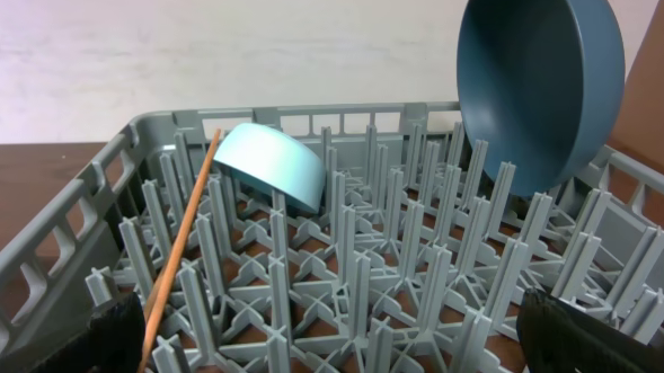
Prompt: Which is closer to the camera if you compare the spot at pixel x=614, y=133 and the spot at pixel x=516, y=337?
Response: The spot at pixel x=516, y=337.

Prompt: I wonder if the spot at pixel x=170, y=58 is further away from the camera than the spot at pixel x=283, y=322.
Response: Yes.

Prompt: In this photo, does the spot at pixel x=167, y=318 lie less than 130 millimeters from the point the shot was taken from?
Response: No.

Prompt: From where the camera sits, does the spot at pixel x=483, y=276 lie nearer than the spot at pixel x=649, y=14?
Response: Yes.

Prompt: How far is the spot at pixel x=649, y=14 from the spot at pixel x=614, y=133? In millimetres, please.
Response: Approx. 189 millimeters.

Prompt: Give an estimate of the distance between the spot at pixel x=167, y=318 and the spot at pixel x=170, y=58. In millimetres, please.
Response: Approx. 412 millimeters.

